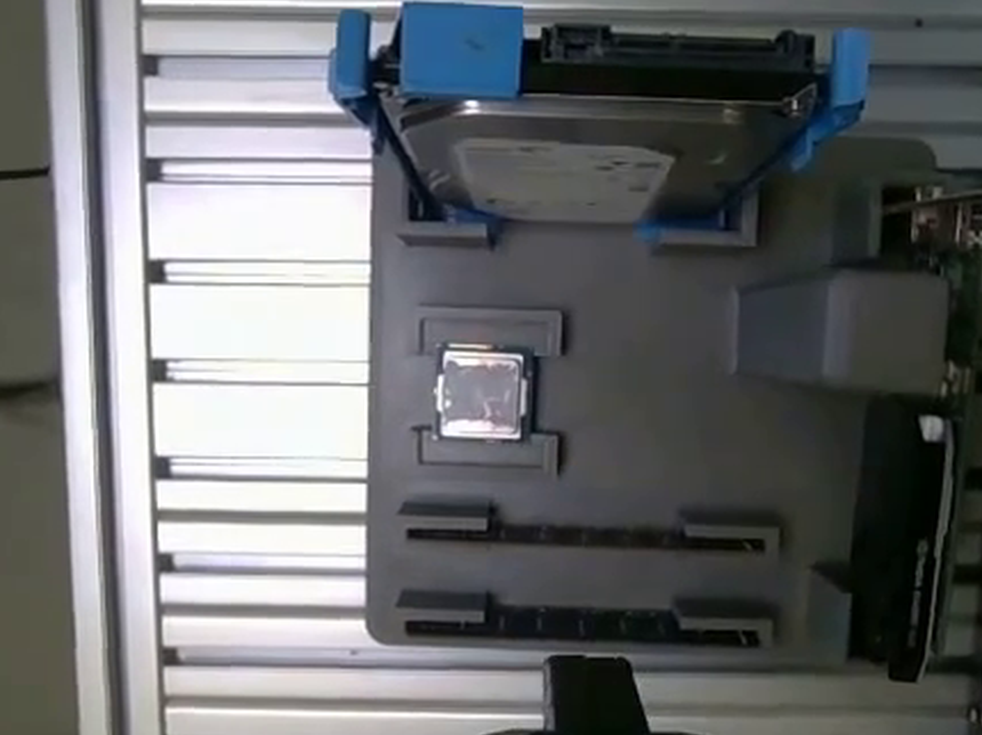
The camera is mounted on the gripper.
- The grey parts tray located at column 661, row 455 is how far from the camera (centimetres)?
- 35.5cm
- between the processor chip located at column 480, row 393 and the hard drive located at column 583, row 144 which is further from camera
- the processor chip
- For a 1cm opening, is the processor chip located at column 480, row 393 narrow enough? True or false?
- false
- Using depth, how far is the hard drive located at column 583, row 144 from the processor chip located at column 480, row 393 (centimetres)?
- 13.2cm
